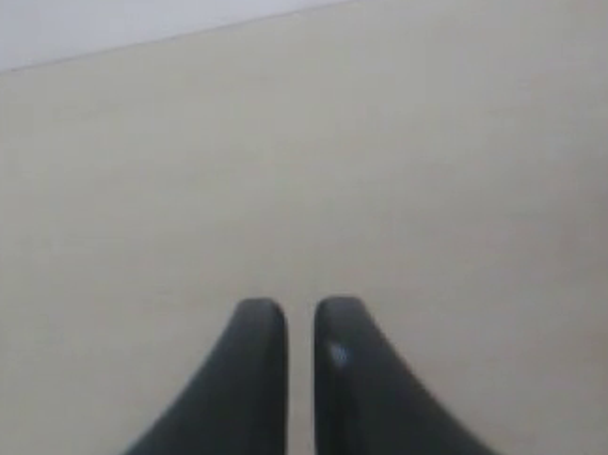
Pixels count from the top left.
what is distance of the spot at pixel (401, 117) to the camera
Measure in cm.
It's roughly 52.5 centimeters from the lens.

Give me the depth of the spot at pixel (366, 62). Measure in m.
The spot at pixel (366, 62) sits about 0.587 meters away.

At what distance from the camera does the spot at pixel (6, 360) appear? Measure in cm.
Close to 42.9 centimeters.

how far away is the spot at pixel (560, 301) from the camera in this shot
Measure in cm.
Roughly 38.5 centimeters.

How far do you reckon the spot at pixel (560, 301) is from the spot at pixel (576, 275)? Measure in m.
Roughly 0.017 meters in a straight line.

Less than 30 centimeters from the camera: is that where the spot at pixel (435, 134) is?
No

